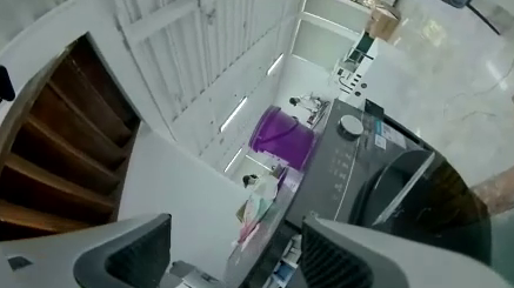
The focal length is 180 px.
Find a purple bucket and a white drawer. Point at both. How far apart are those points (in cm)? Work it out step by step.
Purple bucket: at (282, 138), depth ~ 50.2 cm
White drawer: at (280, 265), depth ~ 27.2 cm
Difference across the image ~ 22.9 cm
Depth difference = 50.2 - 27.2 = 23.0 cm
Straight-line distance = sqrt(difference across the image**2 + depth difference**2) = sqrt(22.9**2 + 23.0**2) = 32.5 cm
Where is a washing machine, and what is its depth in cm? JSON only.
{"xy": [353, 163], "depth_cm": 36.1}
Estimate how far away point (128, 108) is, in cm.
184.3
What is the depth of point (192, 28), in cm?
213.0
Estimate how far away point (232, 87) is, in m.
4.05
